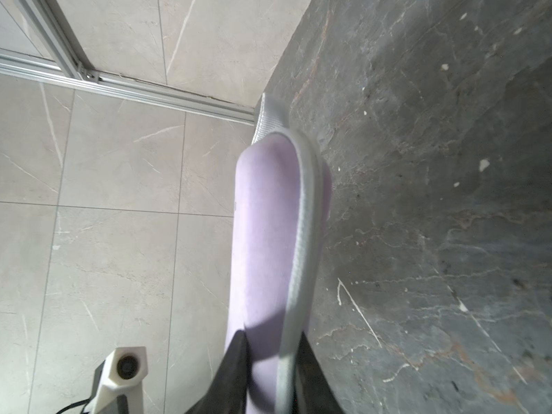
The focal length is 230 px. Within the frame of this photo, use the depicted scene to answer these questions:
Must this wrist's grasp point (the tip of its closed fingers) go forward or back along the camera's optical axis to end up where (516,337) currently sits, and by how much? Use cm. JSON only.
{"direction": "forward", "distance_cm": 2.2}

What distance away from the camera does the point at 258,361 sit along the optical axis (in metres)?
0.074

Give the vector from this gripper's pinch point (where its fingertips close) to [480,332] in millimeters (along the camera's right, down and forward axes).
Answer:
(115, 14, 36)

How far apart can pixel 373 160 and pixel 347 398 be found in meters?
0.214

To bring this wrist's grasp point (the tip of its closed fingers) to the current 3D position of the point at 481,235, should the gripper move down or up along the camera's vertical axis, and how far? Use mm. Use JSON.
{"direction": "up", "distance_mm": 36}

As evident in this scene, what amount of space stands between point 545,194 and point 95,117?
736 mm

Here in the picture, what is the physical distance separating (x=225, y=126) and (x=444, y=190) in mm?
589

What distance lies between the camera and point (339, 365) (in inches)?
9.40

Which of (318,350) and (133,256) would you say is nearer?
(318,350)

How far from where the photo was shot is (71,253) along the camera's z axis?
50.3 cm

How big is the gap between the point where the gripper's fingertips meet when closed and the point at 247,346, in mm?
19

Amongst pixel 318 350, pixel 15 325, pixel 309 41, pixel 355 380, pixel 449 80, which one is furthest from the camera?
pixel 15 325

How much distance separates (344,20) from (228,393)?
0.329 metres

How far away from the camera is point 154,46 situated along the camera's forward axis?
46.1 cm

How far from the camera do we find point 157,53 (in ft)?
1.569

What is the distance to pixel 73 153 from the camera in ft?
1.727

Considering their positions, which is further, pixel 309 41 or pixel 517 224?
pixel 309 41

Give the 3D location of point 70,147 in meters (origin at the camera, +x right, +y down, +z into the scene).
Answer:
(-0.474, -0.127, 0.525)

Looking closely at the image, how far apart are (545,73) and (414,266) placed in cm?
11.8

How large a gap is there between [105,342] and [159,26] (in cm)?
61.3

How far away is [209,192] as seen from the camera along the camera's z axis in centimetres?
61.3

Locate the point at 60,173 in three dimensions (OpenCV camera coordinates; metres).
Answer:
(-0.486, -0.070, 0.513)

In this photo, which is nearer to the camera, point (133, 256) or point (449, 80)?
point (449, 80)

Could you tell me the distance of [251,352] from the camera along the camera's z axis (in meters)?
0.077

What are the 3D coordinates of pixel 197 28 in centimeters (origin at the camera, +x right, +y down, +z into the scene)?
(-14.2, -30.0, 41.5)

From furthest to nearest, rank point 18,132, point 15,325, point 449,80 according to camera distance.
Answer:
point 18,132 → point 15,325 → point 449,80

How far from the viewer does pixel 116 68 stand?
0.528 metres
